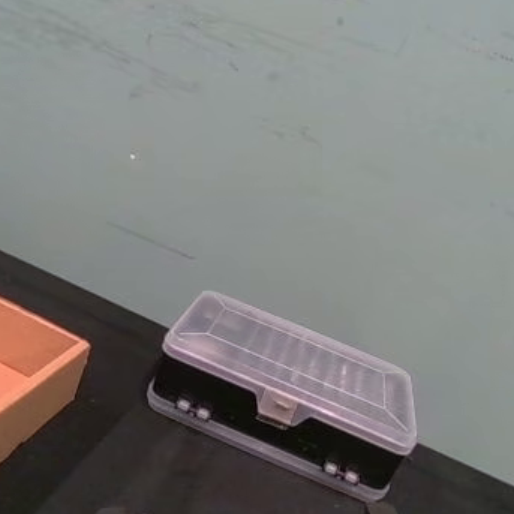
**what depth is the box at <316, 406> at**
0.332 m

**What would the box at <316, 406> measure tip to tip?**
0.153 m

